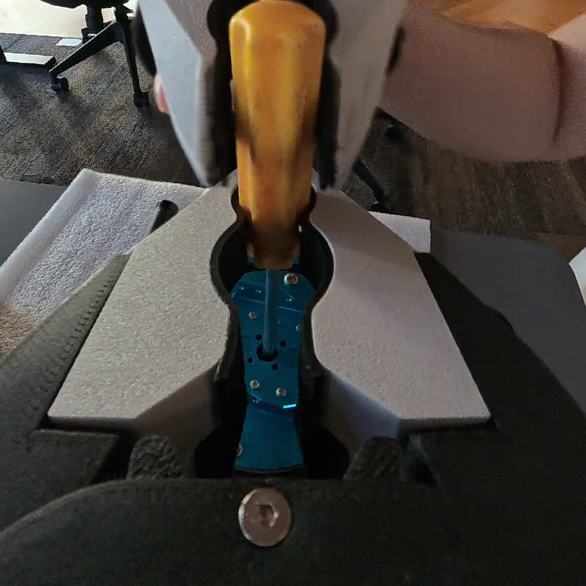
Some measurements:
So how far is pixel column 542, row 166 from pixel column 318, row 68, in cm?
158.8 centimetres
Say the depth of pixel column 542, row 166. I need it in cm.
139.7 centimetres
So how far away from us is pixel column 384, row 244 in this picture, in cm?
9.8 centimetres
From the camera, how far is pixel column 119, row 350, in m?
0.077 metres
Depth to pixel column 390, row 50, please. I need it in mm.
97 millimetres
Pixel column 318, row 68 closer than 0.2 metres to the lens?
yes
